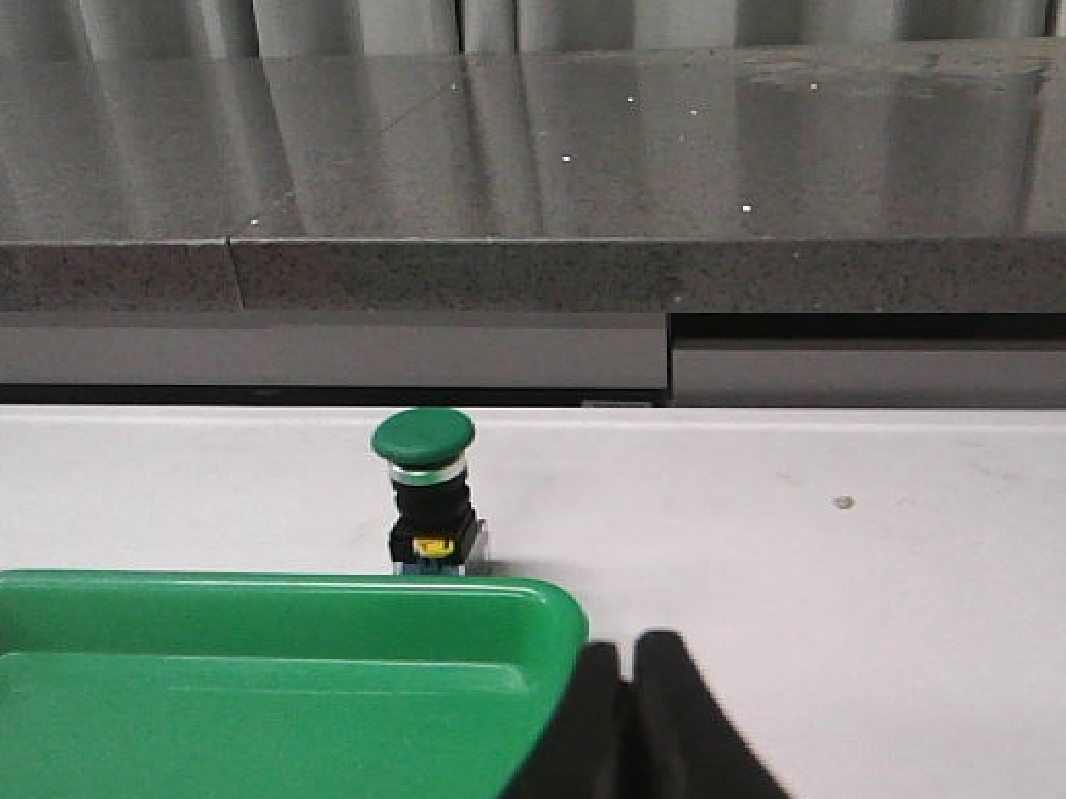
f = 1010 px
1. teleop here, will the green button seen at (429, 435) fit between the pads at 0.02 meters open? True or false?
false
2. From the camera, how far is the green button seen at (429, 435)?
About 37.7 centimeters from the camera.
